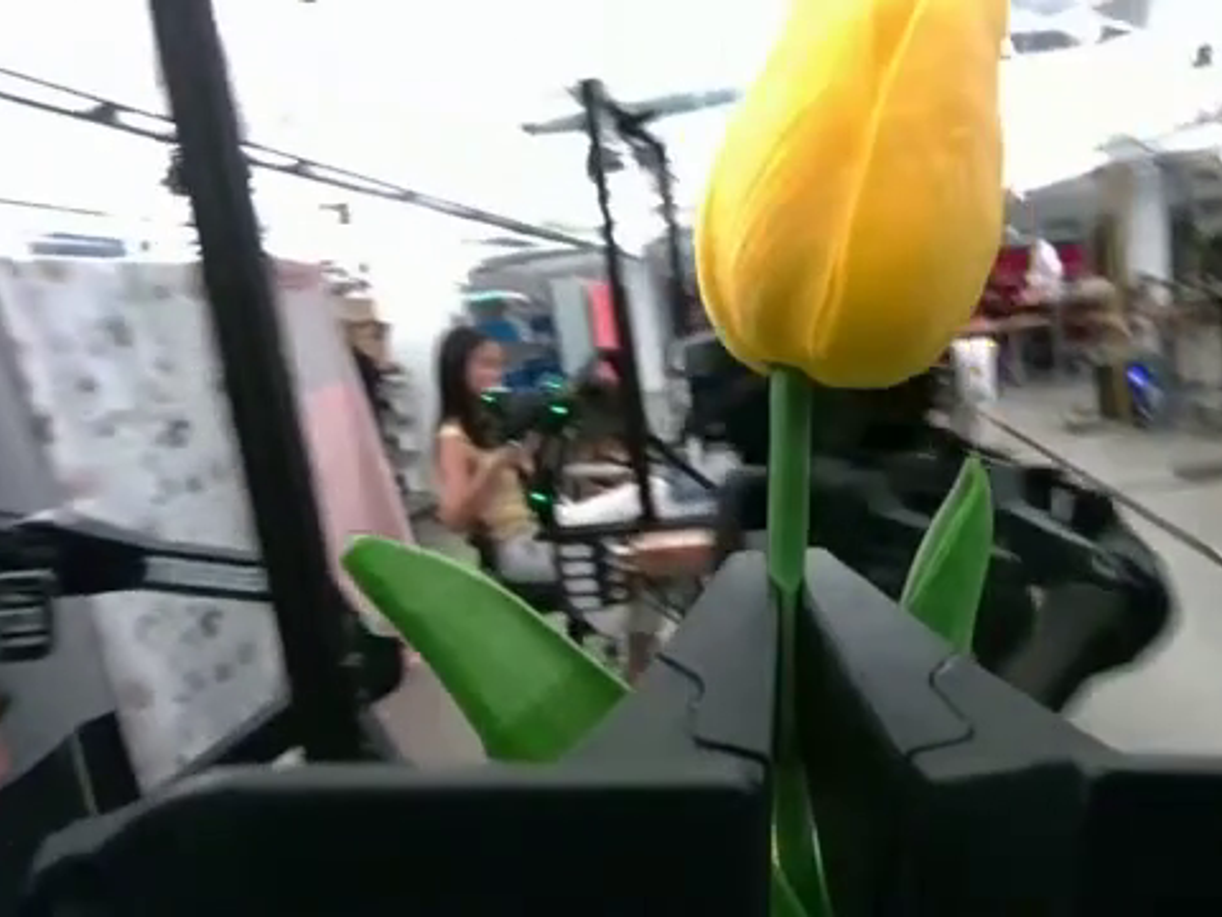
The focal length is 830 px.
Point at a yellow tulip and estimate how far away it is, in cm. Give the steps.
Location: (851, 164)
Edge pixels: (704, 190), (1002, 196)
Apparent size = sqrt((1002 - 704)**2 + (196 - 190)**2) = 298 px
True size ~ 3.3 cm
Distance = focal length * true size / apparent size = 830 * 3.3 / 298 = 9.2 cm
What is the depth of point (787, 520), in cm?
10.0
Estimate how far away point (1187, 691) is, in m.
2.777
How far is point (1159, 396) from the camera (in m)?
5.656
